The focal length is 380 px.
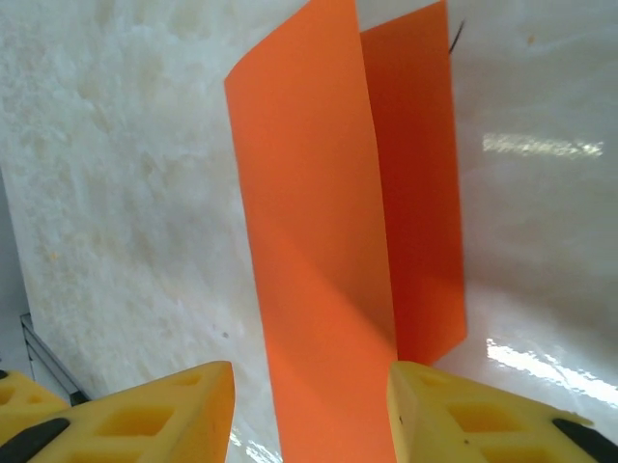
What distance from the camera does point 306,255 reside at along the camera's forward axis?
0.467 ft

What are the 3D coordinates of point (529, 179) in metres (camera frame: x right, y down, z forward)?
(0.058, -0.015, 0.099)

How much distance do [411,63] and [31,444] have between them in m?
0.123

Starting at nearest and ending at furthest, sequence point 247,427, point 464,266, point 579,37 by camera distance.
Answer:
point 579,37, point 464,266, point 247,427

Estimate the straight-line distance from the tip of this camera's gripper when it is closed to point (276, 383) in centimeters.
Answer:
9.8

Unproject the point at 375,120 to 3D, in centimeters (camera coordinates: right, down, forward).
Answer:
(2.1, -3.7, 12.3)

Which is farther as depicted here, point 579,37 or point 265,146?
point 265,146

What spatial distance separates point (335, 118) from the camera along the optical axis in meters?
0.118

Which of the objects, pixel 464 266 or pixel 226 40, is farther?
pixel 226 40

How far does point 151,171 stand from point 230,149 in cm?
7.6

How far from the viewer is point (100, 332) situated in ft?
1.111

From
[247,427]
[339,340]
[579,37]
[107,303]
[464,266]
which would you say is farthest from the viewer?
[107,303]

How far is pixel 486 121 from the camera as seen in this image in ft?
0.337

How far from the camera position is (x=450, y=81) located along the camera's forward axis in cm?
10.6

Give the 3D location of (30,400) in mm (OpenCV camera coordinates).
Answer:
(-109, 65, 147)

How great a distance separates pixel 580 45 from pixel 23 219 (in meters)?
0.522

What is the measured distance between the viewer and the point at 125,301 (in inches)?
11.36

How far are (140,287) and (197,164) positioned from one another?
0.121 m

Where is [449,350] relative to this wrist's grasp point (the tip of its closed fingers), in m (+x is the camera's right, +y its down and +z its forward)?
(0.045, 0.002, 0.029)

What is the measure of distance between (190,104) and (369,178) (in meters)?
0.114

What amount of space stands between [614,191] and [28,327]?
0.670 meters

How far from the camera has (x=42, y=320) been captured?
47.1cm

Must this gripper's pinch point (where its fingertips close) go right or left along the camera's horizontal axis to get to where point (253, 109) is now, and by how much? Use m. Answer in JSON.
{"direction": "left", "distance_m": 0.023}

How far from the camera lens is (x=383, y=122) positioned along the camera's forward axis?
121mm

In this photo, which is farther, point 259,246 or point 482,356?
point 259,246

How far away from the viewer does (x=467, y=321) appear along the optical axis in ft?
0.386

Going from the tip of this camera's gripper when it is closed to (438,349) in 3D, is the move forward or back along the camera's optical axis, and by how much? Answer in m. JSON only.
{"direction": "forward", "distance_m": 0.029}
